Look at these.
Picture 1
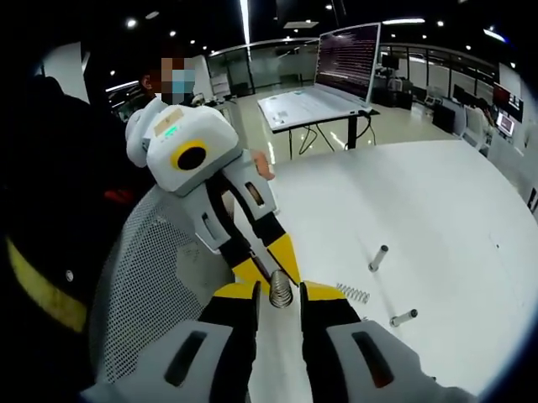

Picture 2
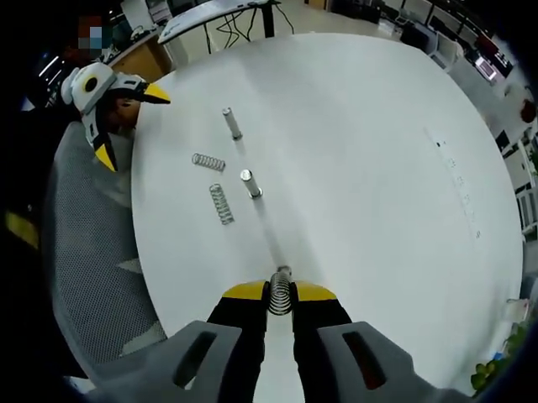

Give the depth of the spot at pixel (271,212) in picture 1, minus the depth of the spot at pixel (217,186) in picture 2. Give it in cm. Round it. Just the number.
-8

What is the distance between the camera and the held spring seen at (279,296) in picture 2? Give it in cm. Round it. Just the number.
11

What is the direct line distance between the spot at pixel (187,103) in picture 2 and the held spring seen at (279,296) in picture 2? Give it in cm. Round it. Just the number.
37

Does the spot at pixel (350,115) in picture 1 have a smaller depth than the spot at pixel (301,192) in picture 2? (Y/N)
N

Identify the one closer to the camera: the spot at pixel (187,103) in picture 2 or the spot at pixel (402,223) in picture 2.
spot at pixel (402,223) in picture 2

